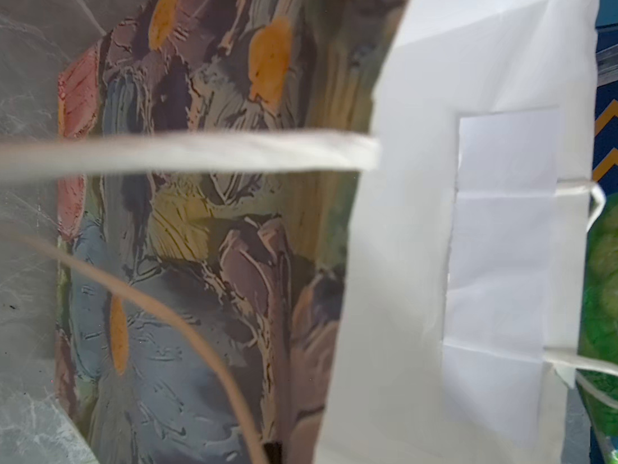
Query: Can you tell how far the spot at pixel (x=616, y=130) is from the camera?
Result: 732mm.
Query: I'd like the distance from the camera to the spot at pixel (x=100, y=409).
Result: 193mm.
Query: Which of the spot at pixel (x=27, y=217) or the spot at pixel (x=96, y=345) is the shorter distance from the camera?
Result: The spot at pixel (x=96, y=345).
Query: How far from the camera would you say the spot at pixel (x=21, y=88) is?
Result: 274mm.
Query: What's the distance from my viewpoint to the spot at pixel (x=58, y=101)?
Result: 279mm.
